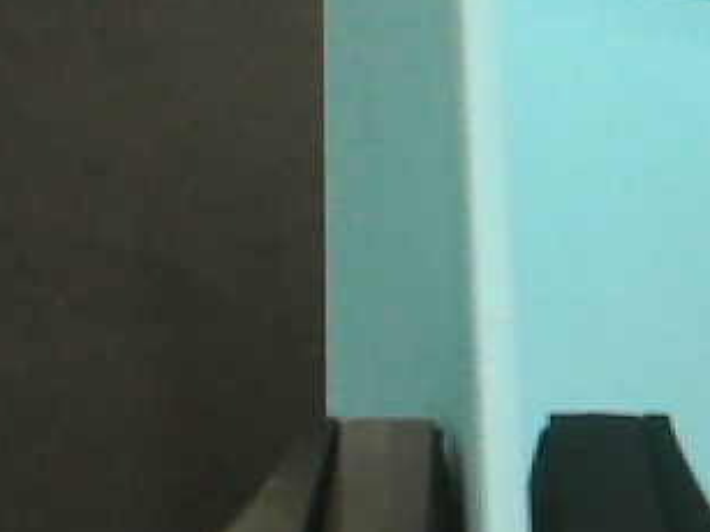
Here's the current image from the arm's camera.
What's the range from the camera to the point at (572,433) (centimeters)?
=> Somewhere near 10.3 cm.
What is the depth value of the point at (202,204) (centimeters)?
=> About 68.2 cm from the camera.
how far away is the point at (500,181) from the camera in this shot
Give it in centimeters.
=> That's 12.0 cm.
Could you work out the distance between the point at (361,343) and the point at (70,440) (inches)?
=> approx 17.0 in
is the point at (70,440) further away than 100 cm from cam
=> nope
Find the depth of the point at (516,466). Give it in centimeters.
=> Estimated at 10.4 cm.
